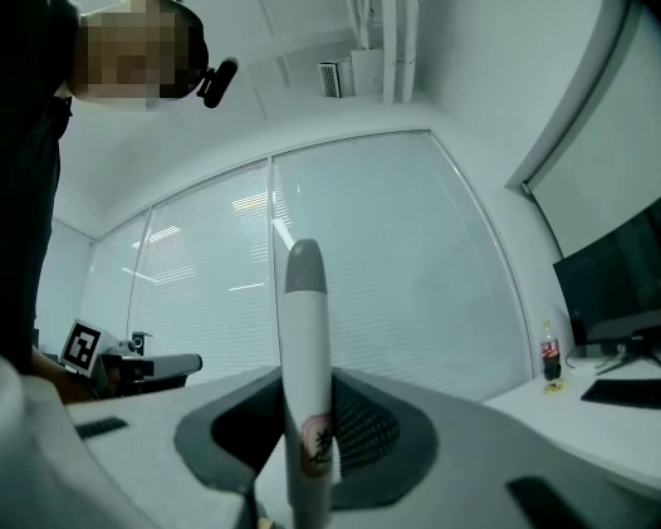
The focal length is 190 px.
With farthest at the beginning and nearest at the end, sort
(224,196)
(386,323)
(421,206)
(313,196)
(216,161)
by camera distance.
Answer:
1. (216,161)
2. (224,196)
3. (313,196)
4. (421,206)
5. (386,323)

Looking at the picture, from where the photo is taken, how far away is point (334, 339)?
0.765 m

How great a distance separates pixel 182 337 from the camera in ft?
2.701

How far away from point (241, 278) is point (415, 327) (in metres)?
0.848

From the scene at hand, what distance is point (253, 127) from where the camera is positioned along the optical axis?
4.576 feet

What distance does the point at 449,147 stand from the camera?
1.056 metres

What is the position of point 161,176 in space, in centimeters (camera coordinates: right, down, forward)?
(-164.5, -90.9, 139.0)

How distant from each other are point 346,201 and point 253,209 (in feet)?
1.776

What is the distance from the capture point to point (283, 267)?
35.48 inches

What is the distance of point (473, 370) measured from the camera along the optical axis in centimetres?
64.5

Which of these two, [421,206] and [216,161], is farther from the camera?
[216,161]

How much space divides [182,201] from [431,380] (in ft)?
6.280

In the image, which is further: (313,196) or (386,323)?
(313,196)

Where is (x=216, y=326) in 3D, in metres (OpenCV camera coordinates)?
(-0.569, 0.307, 0.828)

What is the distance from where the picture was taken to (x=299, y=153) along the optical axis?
118.8 centimetres

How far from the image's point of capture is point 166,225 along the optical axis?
1141 mm

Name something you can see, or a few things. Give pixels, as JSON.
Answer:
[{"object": "white broom handle", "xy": [303, 294]}]

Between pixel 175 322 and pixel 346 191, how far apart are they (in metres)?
1.228
